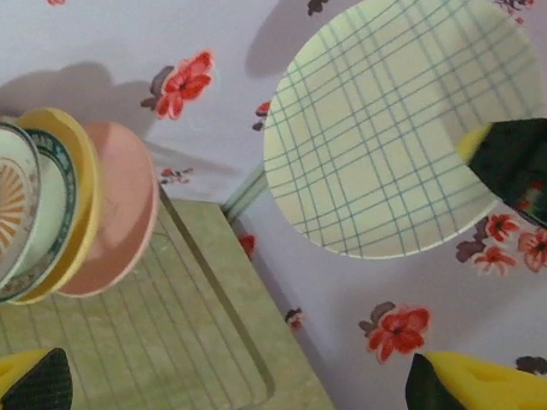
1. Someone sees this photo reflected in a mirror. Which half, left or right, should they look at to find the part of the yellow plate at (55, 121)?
Right
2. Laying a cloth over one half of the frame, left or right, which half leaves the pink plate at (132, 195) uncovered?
Right
